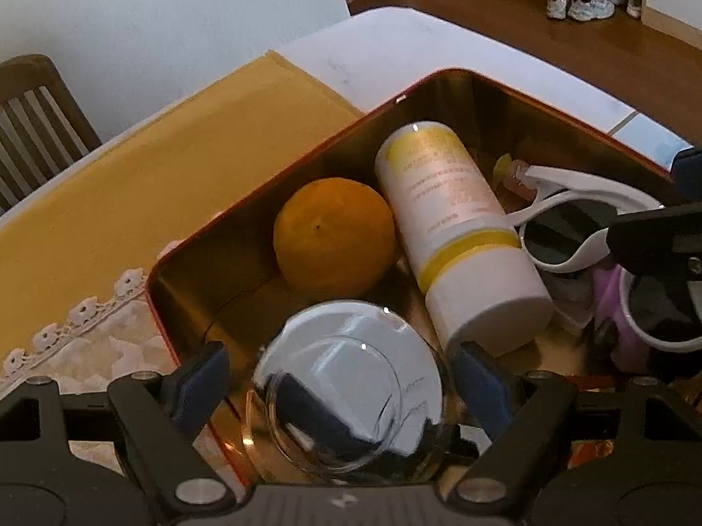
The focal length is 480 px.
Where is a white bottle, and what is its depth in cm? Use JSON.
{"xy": [484, 289], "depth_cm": 15.8}
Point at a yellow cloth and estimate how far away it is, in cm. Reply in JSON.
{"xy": [156, 188], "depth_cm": 32.9}
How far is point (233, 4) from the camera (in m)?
1.007
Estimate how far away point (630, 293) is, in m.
0.135
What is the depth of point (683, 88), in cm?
125.6
